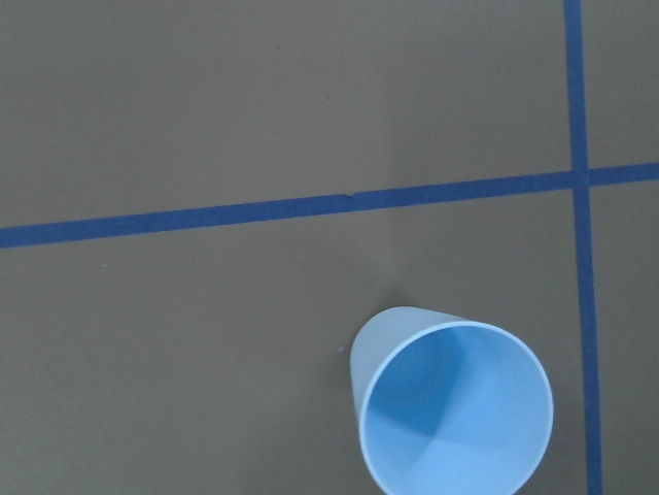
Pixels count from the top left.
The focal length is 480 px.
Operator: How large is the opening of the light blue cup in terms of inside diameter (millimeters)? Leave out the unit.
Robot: 73
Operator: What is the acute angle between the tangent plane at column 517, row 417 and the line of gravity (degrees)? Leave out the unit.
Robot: 13
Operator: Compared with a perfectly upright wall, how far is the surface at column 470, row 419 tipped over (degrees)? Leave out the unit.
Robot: 12
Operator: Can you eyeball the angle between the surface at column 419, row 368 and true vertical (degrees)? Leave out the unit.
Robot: 76
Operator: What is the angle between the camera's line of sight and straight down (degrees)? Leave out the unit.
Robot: 9
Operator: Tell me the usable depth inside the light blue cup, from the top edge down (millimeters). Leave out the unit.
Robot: 77
